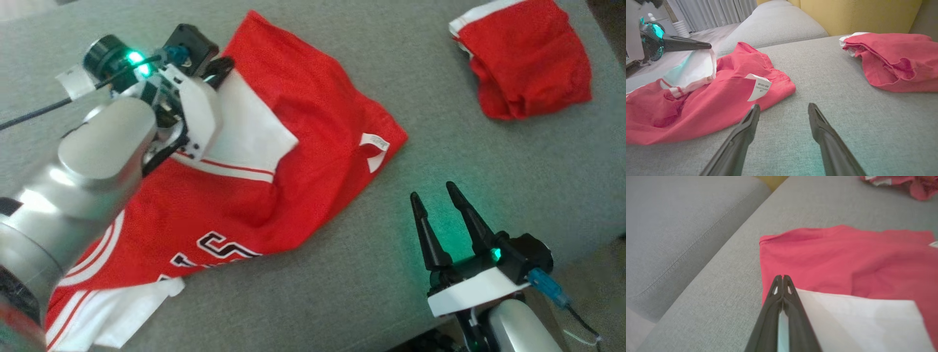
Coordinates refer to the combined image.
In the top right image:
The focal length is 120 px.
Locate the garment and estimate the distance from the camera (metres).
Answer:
(699,105), 0.150 metres

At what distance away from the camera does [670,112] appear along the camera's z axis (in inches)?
6.59

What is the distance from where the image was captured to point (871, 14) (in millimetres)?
437

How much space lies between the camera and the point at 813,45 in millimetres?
316

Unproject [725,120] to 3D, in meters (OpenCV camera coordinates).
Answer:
(-0.072, 0.030, 0.153)

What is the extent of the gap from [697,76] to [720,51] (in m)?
0.42

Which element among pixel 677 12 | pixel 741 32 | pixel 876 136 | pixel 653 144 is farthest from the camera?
pixel 677 12

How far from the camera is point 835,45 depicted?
11.74 inches

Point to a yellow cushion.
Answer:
(857, 15)

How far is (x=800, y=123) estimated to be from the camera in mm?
148

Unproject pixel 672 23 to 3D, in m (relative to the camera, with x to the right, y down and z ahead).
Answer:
(-2.317, -1.568, 2.407)

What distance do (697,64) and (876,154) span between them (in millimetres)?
299

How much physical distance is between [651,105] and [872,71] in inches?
13.29

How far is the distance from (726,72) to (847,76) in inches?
7.58

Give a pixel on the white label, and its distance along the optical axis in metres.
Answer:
(758, 86), 0.151 metres

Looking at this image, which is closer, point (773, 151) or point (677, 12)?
point (773, 151)

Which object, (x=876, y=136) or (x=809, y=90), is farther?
(x=809, y=90)

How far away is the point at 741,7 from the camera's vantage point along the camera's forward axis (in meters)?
2.95

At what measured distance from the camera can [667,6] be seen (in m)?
2.30

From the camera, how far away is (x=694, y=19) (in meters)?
3.02
